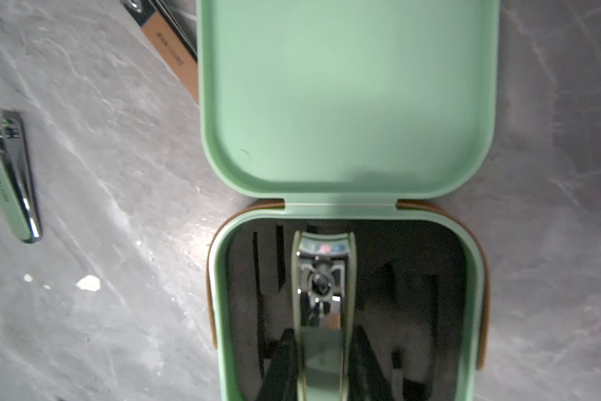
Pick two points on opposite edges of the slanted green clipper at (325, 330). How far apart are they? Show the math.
Actual size ≈ 1.7 cm
Edges: (294, 330), (352, 330)
Size in the image = 352 − 294 = 58 px
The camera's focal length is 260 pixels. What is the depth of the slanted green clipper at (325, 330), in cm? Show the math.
Depth = focal length × actual size / size in the image = 260 × 1.7 / 58 = 7.6 cm
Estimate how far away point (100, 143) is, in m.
0.124
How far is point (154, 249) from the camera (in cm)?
13.0
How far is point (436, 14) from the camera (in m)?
0.098
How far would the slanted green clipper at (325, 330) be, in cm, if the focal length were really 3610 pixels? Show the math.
Depth = focal length × actual size / size in the image = 3610 × 1.7 / 58 = 105.8 cm
